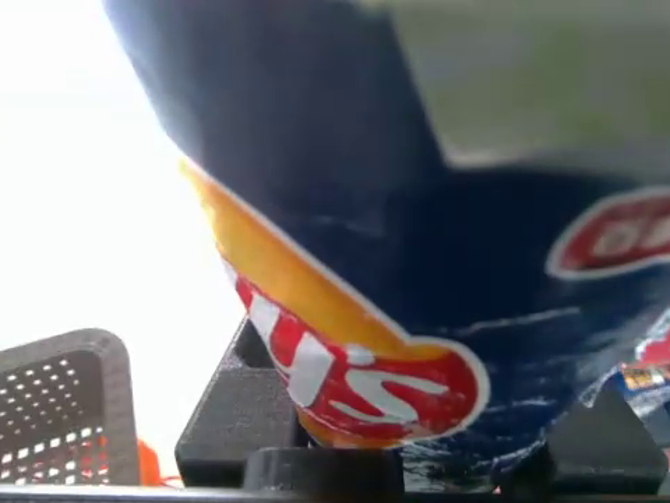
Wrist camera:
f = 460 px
From where the picture was taken, the point at x=50, y=424 is about 34.7 cm away.
The straight-line distance between the point at x=71, y=419 and the point at x=31, y=449 is 3.8 cm.
The actual distance between the point at x=129, y=456 and the point at x=0, y=411 is close to 13.0 cm.
The camera is separated from the point at x=30, y=450 by 35.0 cm.
Of the point at x=129, y=456 and the point at x=71, y=419, the one sitting further away is the point at x=71, y=419.
From where the picture was taken, the point at x=0, y=411 is about 33.1 cm away.
The z-distance from the camera to the point at x=31, y=449 is 35.1 cm.
